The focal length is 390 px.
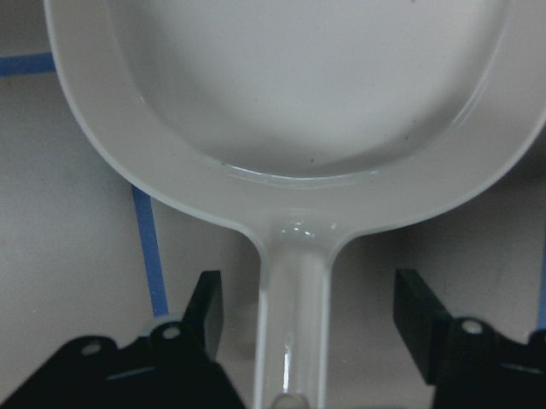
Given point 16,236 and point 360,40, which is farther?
point 16,236

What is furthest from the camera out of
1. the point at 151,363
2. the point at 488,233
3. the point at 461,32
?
the point at 488,233

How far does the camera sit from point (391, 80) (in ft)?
0.633

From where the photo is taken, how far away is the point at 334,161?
0.648 ft

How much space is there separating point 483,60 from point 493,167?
5.8cm

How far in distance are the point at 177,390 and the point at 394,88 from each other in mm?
165

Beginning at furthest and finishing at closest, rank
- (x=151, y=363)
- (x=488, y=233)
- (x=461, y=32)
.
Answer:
(x=488, y=233) > (x=461, y=32) > (x=151, y=363)

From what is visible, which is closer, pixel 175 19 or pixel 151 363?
pixel 151 363

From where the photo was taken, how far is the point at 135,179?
162 millimetres

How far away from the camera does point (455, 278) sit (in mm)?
229

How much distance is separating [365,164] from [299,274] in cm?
7.1

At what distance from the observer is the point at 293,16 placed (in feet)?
0.611

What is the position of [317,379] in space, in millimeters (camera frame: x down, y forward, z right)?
(66, 149, 15)

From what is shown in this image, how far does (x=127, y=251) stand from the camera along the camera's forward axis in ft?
0.753

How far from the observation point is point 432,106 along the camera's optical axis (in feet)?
0.632

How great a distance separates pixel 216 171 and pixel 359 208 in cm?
7.1

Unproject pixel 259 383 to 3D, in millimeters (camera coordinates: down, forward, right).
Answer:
(69, 152, -7)

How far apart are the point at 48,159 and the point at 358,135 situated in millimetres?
171

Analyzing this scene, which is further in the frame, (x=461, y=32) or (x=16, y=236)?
(x=16, y=236)

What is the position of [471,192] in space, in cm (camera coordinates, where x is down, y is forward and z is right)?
(-0.5, 15.9, 7.8)

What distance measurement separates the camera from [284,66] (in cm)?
19.2

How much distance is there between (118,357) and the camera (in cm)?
9.4

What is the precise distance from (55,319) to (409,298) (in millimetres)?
205
